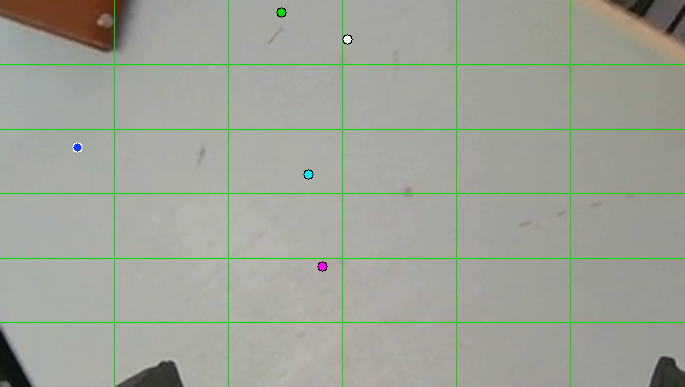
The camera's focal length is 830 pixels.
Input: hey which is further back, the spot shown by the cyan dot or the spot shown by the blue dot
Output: The spot shown by the blue dot.
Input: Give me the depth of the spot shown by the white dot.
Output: 40.3 cm.
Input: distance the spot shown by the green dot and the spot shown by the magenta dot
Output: 12.5 cm.
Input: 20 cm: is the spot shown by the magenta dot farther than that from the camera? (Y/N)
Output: Y.
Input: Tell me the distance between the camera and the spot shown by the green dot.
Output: 42.0 cm.
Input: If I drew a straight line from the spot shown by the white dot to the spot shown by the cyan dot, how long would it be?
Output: 6.6 cm.
